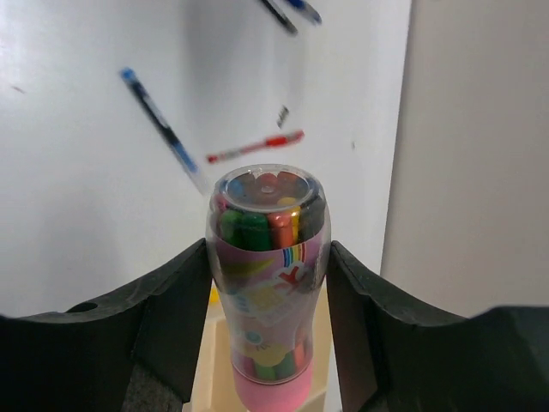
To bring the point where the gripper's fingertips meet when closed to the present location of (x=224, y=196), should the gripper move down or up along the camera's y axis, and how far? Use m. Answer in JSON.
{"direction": "up", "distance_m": 0.022}

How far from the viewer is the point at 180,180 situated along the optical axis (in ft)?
1.141

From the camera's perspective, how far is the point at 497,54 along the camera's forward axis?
20.84 inches

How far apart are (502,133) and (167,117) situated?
50.6 cm

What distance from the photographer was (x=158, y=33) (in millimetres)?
307

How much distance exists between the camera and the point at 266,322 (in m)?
0.131

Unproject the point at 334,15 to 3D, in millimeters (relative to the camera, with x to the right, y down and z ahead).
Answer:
(73, -264, 471)

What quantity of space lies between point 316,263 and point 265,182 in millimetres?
36

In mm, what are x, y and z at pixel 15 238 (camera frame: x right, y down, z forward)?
(-206, 27, 257)

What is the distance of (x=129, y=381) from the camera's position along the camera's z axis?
7.0 cm

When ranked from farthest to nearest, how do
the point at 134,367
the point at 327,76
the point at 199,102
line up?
the point at 327,76
the point at 199,102
the point at 134,367

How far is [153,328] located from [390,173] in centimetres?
63.5

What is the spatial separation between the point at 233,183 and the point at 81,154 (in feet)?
0.709

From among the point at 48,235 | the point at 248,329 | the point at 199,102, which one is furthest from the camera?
the point at 199,102

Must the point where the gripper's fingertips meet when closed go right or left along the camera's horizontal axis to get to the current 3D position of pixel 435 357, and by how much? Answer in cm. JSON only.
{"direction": "right", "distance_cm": 2.8}

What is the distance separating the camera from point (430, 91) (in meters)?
0.609

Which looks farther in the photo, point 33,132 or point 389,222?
point 389,222

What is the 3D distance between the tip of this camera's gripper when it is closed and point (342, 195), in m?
0.423

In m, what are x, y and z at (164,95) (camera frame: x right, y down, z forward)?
(-0.113, -0.103, 0.321)

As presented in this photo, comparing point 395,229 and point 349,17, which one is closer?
point 349,17

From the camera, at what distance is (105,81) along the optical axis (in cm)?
28.3

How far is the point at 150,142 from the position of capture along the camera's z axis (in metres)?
0.319

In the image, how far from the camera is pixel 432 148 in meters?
0.613

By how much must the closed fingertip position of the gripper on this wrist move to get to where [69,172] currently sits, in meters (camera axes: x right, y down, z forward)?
(-0.170, -0.044, 0.126)

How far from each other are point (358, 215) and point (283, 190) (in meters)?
0.501

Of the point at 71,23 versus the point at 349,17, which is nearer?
the point at 71,23

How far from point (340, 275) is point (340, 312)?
0.039 feet
